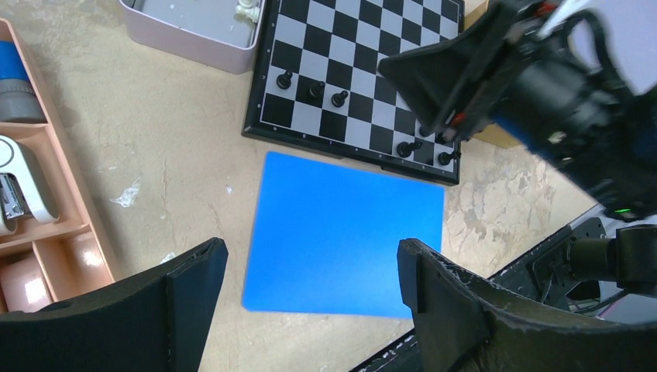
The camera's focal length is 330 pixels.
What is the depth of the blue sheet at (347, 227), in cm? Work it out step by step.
Physical span ~ 15.8 cm
Edges: (333, 313), (358, 170)
Span in the image = sqrt((358 - 333)**2 + (313 - 170)**2) = 145 px
Distance = focal length * physical span / span in the image = 330 * 15.8 / 145 = 36.0 cm
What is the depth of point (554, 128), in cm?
19.5
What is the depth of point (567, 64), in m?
0.196
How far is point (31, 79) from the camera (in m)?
0.242
